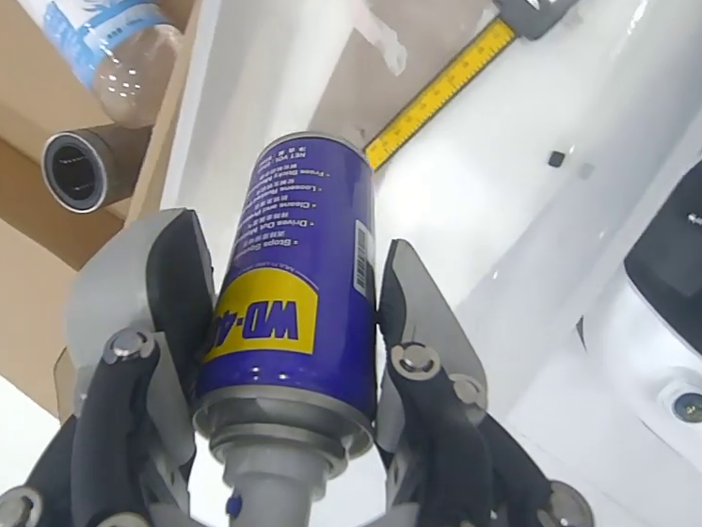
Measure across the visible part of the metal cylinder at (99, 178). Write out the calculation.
Actual span ≈ 4.8 cm
Edge pixels: (92, 128), (104, 207)
Span in pixels = √((104 − 92)² + (207 − 128)²) = 80 px
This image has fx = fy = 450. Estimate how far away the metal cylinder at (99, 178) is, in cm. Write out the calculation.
Depth = focal length × actual span ÷ span in pixels = 450 × 4.8 ÷ 80 = 27.0 cm
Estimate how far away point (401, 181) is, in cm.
27.9
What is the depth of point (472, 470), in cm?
7.2
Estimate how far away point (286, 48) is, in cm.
27.5
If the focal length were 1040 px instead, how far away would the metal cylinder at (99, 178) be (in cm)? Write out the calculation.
Depth = focal length × actual span ÷ span in pixels = 1040 × 4.8 ÷ 80 = 62.4 cm
